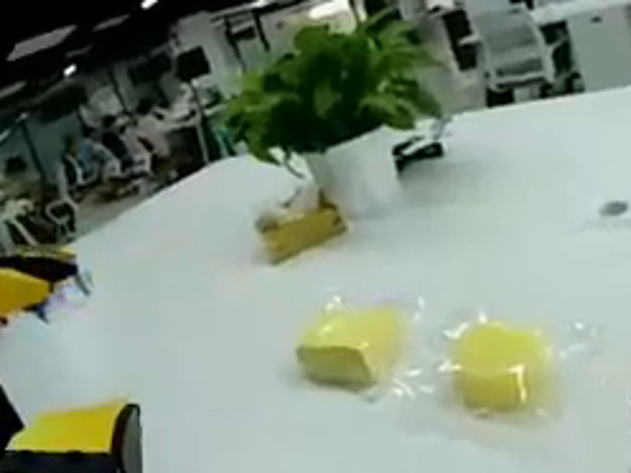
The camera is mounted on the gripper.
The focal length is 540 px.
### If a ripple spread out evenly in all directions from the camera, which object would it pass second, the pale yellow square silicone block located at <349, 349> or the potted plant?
the potted plant

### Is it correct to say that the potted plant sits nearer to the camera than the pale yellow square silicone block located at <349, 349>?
no

